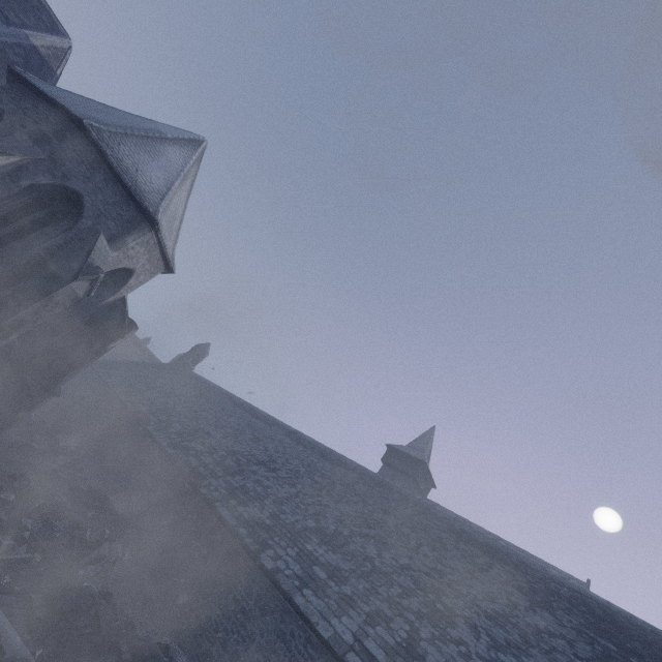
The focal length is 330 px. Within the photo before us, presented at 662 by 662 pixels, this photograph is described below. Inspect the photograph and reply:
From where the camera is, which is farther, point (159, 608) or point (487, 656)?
point (159, 608)

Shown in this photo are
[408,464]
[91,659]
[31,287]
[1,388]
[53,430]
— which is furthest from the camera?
[408,464]

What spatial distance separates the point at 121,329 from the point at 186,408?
14530mm

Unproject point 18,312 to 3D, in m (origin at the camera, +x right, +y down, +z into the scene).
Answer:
(-7.30, -0.42, 7.72)

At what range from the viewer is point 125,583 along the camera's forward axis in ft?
29.5

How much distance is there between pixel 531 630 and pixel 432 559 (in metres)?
3.23

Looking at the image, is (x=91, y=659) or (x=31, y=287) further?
(x=31, y=287)

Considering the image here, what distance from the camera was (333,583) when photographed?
33.0 ft

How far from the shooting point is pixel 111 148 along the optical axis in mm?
9289

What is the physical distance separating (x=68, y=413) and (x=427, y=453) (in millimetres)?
29506

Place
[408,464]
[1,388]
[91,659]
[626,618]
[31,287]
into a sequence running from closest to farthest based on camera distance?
[91,659]
[31,287]
[1,388]
[626,618]
[408,464]

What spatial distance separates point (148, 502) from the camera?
14.8 meters

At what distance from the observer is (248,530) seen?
11867 mm

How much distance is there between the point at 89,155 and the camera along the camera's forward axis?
888 cm

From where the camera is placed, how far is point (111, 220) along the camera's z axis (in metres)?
9.52

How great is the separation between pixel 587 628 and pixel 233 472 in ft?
45.7

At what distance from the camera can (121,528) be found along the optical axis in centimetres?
1241

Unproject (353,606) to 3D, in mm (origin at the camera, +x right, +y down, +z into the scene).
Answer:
(629, 7801, 9367)

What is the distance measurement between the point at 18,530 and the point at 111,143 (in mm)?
9930

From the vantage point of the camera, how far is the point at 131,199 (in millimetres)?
9734

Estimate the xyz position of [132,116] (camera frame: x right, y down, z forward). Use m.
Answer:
(-6.76, -7.32, 11.29)

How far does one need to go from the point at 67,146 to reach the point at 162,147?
131 inches

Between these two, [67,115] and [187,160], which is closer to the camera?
[67,115]
